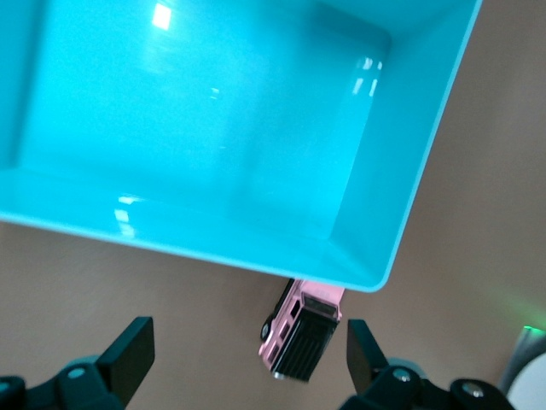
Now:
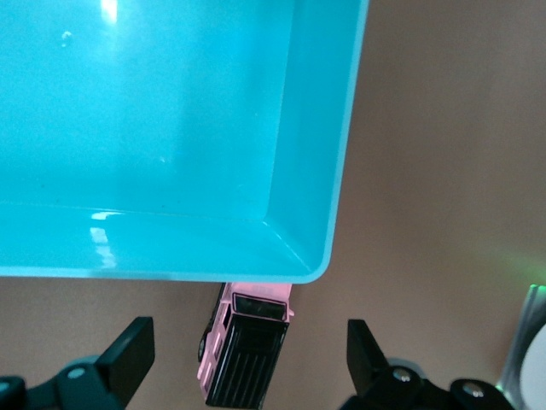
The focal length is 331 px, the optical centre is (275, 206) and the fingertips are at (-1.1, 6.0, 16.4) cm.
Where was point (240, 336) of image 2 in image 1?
[304, 324]
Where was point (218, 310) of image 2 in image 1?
[284, 303]
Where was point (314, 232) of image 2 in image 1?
[376, 256]
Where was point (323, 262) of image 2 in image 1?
[383, 279]
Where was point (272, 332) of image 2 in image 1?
[327, 325]
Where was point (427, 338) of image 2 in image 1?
[436, 355]
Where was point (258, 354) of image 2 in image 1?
[314, 340]
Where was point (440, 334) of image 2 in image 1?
[447, 353]
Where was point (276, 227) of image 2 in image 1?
[339, 246]
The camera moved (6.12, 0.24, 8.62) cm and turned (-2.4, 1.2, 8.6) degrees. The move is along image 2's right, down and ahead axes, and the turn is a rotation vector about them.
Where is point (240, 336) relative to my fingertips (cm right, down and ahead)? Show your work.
Same point in image 1: (304, 324)
Lens distortion: small
Without the rotation = (304, 324) rotated by (2.4, -1.2, -8.6) degrees = (313, 303)
Disparity in x = 313 - 240 = 73 px
Pixels from centre = 313 - 275 = 38 px
Depth = (focal length × move right - pixels from centre × move ahead) / disparity = (331 × 6.12 - 38 × 8.62) / 73 = (2025.72 - 327.56) / 73 = 1698.16 / 73 = 23.3 cm
Right of the camera = (x - centre x) × depth / focal length = (240 - 275) × 23.3 / 331 = -2.5 cm
Down from the camera = (y - centre y) × depth / focal length = (336 - 206) × 23.3 / 331 = 9.2 cm
From the fingertips = (right, down, depth) - fingertips = (-2.5, 9.2, 23.3) - (-1.1, 6.0, 16.4) = (-1.4, 3.2, 6.9) cm
Would the fingertips close on that exact spot? no
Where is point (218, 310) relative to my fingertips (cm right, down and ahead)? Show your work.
Same point in image 1: (284, 303)
Lens distortion: small
Without the rotation = (284, 303) rotated by (2.4, -1.2, -8.6) degrees = (290, 286)
Disparity in x = 290 - 218 = 72 px
Pixels from centre = 290 - 275 = 15 px
Depth = (focal length × move right - pixels from centre × move ahead) / disparity = (331 × 6.12 - 15 × 8.62) / 72 = (2025.72 - 129.3) / 72 = 1896.42 / 72 = 26.3 cm
Right of the camera = (x - centre x) × depth / focal length = (218 - 275) × 26.3 / 331 = -4.5 cm
Down from the camera = (y - centre y) × depth / focal length = (310 - 206) × 26.3 / 331 = 8.3 cm
From the fingertips = (right, down, depth) - fingertips = (-4.5, 8.3, 26.3) - (-1.1, 6.0, 16.4) = (-3.4, 2.3, 9.9) cm
Would the fingertips close on that exact spot? no
